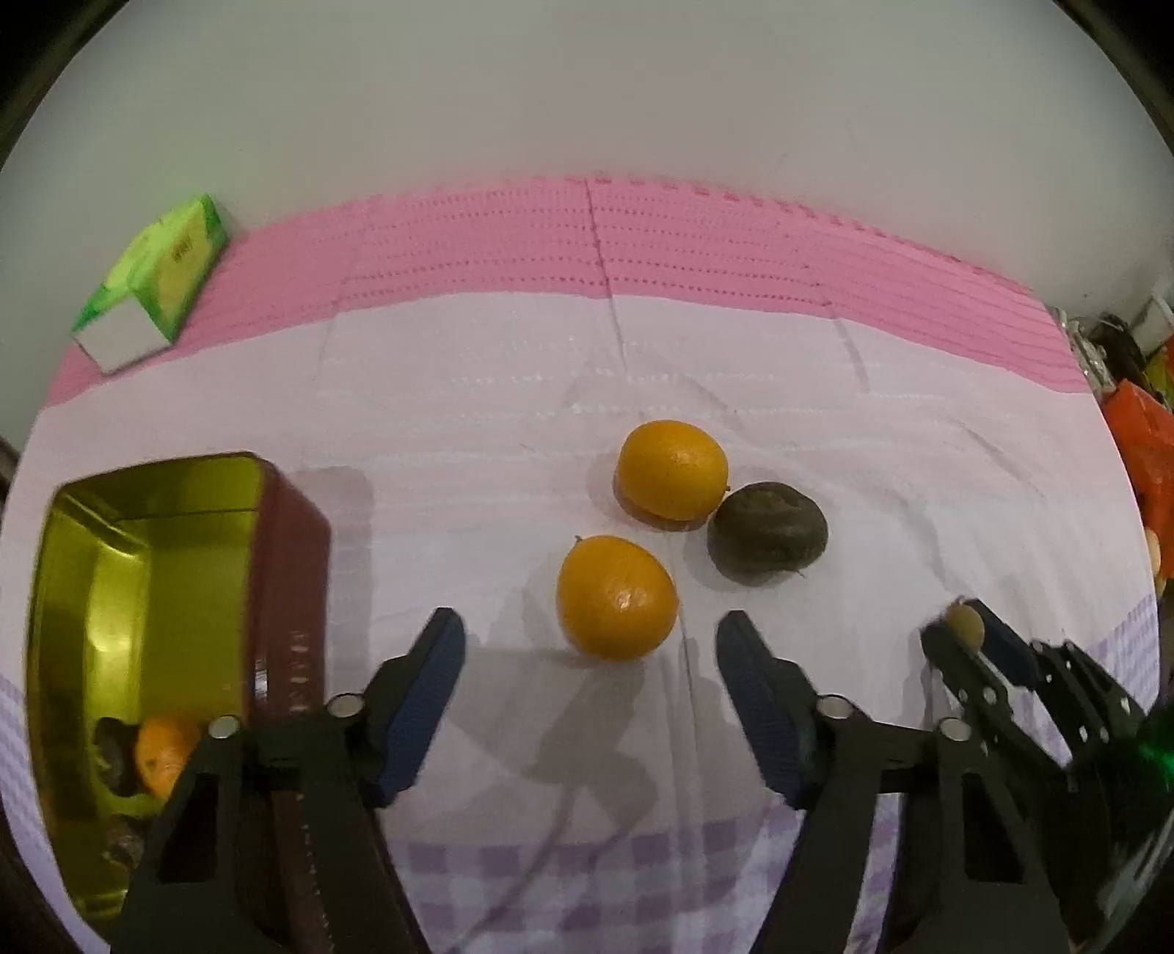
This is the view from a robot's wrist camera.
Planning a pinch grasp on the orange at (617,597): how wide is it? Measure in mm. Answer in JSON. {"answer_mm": 38}
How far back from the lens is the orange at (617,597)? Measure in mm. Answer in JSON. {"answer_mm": 128}
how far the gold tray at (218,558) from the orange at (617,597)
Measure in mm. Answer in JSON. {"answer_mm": 125}
